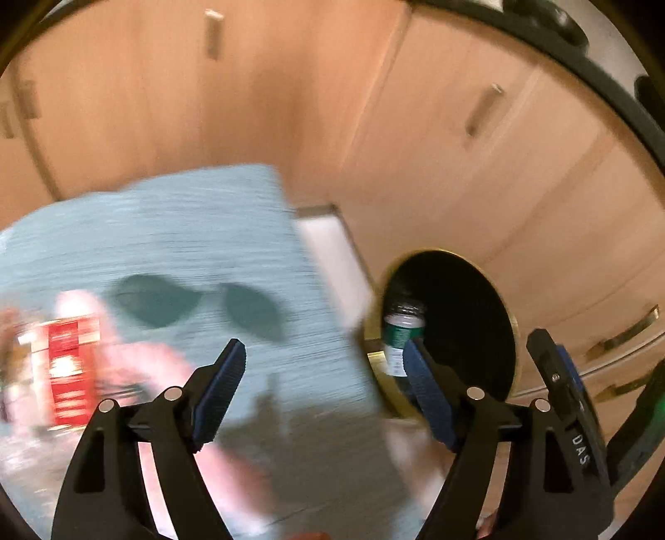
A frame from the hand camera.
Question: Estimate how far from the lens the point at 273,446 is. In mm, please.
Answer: Its depth is about 146 mm.

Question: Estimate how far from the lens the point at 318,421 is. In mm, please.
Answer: Its depth is about 163 mm.

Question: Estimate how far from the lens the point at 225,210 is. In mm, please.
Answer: Its depth is about 226 mm.

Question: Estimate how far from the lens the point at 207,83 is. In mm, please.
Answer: Its depth is about 343 mm.

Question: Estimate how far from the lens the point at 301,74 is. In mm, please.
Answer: Its depth is about 399 mm.

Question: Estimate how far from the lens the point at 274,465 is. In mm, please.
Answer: Its depth is about 139 mm.

